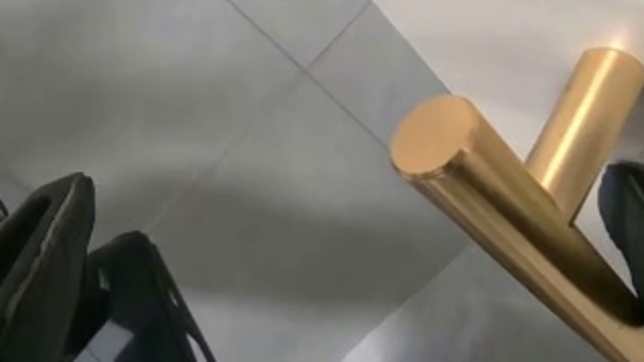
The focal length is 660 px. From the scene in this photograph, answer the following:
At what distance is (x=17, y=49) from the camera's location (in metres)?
0.551

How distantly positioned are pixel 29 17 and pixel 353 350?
63.2cm

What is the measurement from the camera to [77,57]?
568 millimetres

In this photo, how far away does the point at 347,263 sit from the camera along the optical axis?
0.830 m

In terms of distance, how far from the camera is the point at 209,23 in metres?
0.579

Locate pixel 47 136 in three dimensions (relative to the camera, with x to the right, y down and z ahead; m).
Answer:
(-0.254, -0.041, 0.605)

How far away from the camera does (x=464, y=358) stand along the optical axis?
0.871m

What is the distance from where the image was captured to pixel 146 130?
2.066ft

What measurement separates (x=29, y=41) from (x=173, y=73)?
0.402ft

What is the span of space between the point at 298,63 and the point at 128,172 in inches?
7.89

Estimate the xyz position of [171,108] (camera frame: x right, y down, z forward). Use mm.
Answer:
(-142, -68, 621)

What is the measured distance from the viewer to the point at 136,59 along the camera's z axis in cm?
58.2

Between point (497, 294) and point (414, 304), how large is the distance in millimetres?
116

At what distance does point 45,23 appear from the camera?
543mm

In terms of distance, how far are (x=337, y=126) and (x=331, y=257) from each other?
0.194 metres

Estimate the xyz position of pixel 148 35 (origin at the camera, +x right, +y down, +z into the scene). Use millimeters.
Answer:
(-149, -125, 571)

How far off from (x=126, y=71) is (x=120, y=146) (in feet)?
0.267

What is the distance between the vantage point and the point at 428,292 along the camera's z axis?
924mm
